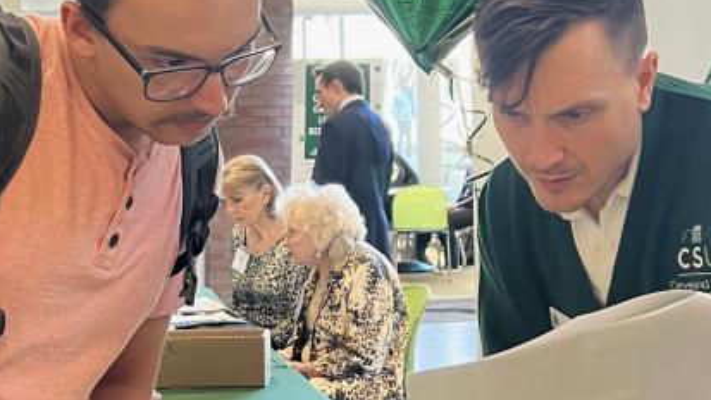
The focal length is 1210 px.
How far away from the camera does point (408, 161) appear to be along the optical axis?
1376cm

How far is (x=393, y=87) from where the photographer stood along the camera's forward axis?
12936 mm

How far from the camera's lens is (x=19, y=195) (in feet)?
4.14

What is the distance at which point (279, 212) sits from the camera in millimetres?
4316

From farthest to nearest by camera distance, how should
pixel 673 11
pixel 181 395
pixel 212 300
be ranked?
pixel 212 300 > pixel 181 395 > pixel 673 11

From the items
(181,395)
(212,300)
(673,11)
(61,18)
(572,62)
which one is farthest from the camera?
(212,300)

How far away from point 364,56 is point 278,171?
4638mm

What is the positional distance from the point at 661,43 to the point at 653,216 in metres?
1.24

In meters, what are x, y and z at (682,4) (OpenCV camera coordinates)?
(0.63, -0.38, 2.33)

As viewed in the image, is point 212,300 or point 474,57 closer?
point 474,57

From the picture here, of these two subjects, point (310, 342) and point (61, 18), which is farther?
point (310, 342)

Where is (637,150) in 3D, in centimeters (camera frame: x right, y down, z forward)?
(28, -5, 118)

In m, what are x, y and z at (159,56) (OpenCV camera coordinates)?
(-0.20, -0.15, 1.24)

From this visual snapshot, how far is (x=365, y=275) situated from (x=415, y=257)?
8.21 metres

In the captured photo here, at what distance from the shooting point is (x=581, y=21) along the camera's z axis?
1.09 meters

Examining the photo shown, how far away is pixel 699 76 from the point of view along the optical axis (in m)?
2.36

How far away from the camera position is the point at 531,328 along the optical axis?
1.35 m

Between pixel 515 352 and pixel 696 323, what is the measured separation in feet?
0.48

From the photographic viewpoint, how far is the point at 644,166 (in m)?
1.18

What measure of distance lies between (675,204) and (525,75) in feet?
0.70

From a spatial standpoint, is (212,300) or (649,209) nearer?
(649,209)

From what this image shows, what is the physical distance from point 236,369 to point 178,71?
90.9 inches

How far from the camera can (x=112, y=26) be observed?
124 centimetres
